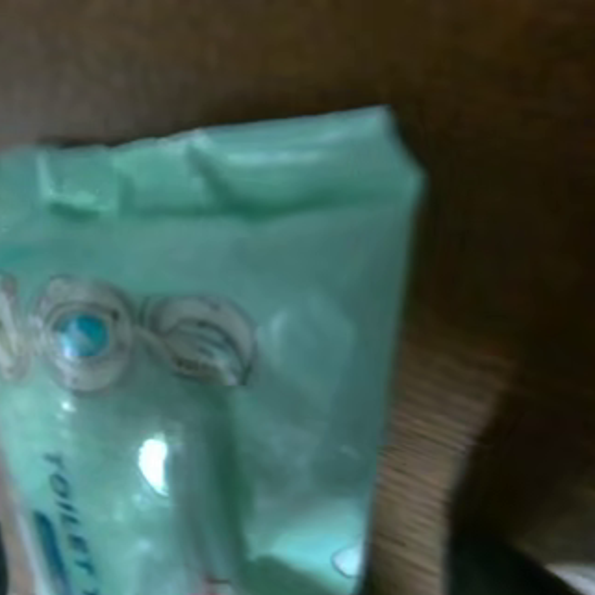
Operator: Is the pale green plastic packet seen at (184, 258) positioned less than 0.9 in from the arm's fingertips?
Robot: No.
